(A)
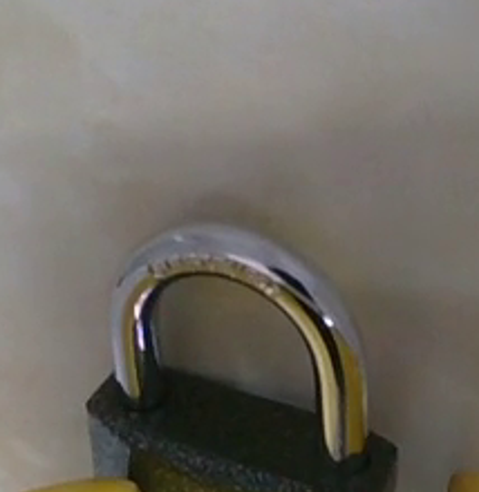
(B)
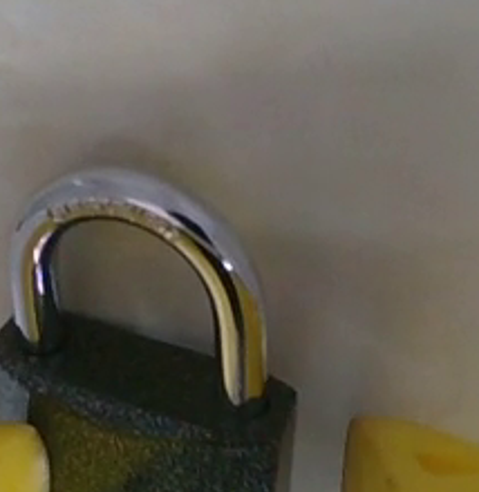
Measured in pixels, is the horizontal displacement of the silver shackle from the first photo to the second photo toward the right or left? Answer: Left.
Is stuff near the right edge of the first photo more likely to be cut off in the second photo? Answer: No.
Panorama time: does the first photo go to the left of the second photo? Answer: Yes.
